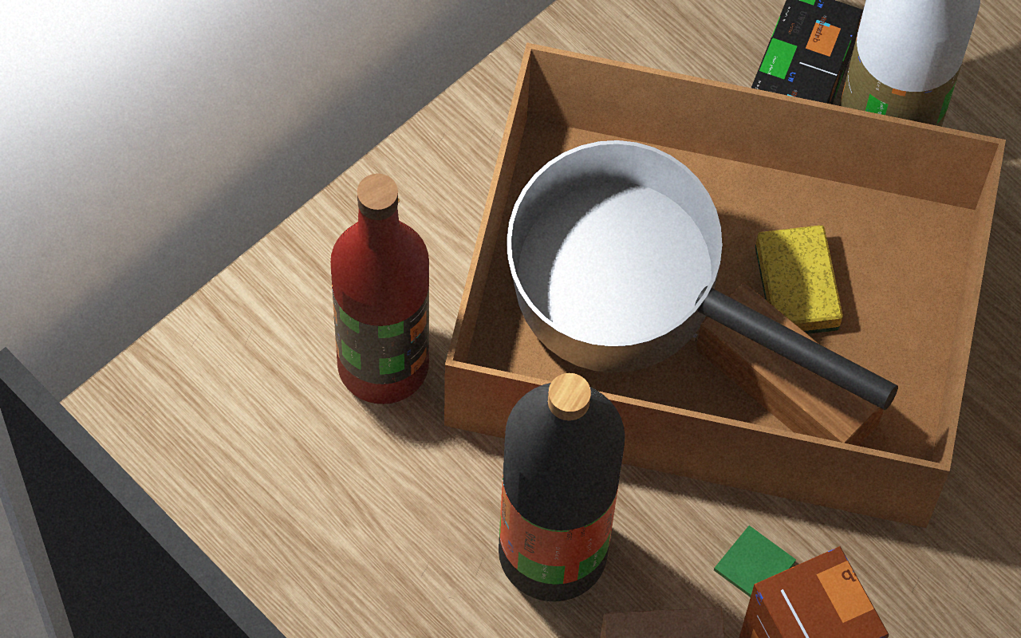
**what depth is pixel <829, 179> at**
Its depth is about 255 cm.

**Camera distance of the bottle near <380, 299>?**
Estimated at 228 cm.

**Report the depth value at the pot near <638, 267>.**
Approximately 245 cm.

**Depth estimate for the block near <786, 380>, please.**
241 cm.

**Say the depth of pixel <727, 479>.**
I'd estimate 241 cm.

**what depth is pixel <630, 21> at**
Close to 261 cm.

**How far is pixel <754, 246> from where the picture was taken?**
Roughly 252 cm from the viewpoint.

